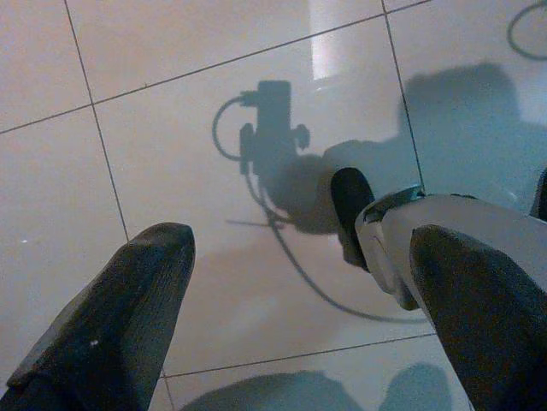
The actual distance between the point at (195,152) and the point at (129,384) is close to 23.3 inches.
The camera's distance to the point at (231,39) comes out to 23.5 inches.
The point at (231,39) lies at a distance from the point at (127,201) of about 13.8 inches.
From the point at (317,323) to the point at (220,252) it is 8.7 inches.
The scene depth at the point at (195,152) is 24.8 inches.
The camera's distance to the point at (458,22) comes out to 21.7 inches.
